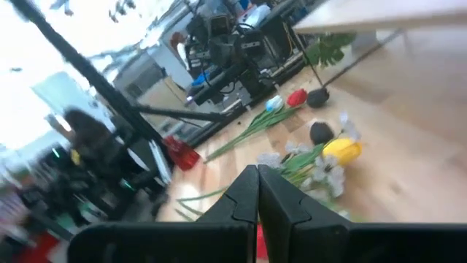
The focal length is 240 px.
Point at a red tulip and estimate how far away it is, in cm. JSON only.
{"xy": [297, 98], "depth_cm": 51.5}
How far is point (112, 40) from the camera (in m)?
3.657
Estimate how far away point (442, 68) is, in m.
0.337
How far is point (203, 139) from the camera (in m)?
0.791
